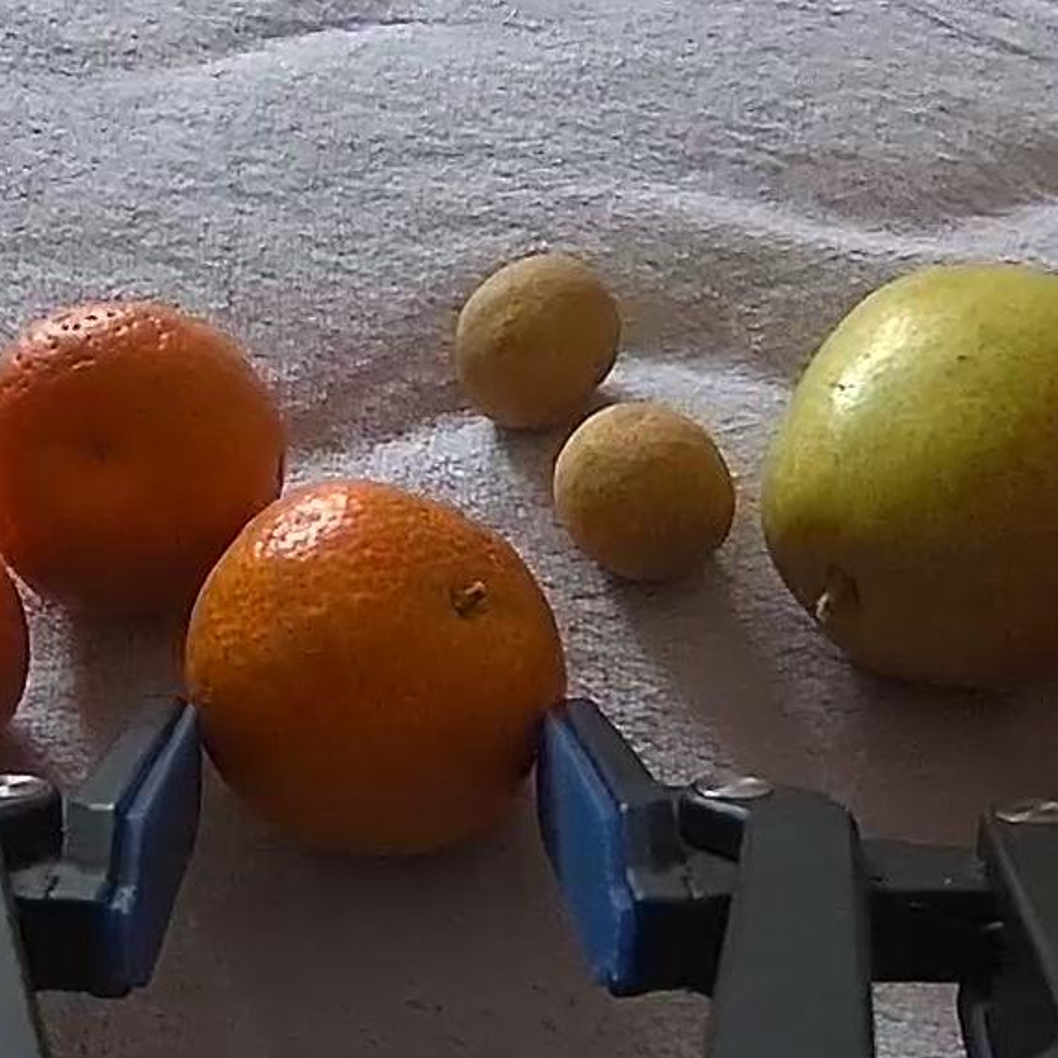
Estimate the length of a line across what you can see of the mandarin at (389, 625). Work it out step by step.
True size ≈ 4.1 cm
Opposite edges: (291, 837), (447, 503)
Size in the image = sqrt((447 - 291)^2 + (837 - 503)^2) = 369 px
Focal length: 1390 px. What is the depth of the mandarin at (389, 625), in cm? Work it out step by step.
Depth = focal length * true size / size in the image = 1390 * 4.1 / 369 = 15.4 cm
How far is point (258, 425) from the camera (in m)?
0.20
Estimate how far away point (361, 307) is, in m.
0.24
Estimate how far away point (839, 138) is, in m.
0.28
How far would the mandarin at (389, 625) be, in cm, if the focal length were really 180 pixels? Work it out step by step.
Depth = focal length * true size / size in the image = 180 * 4.1 / 369 = 2.0 cm
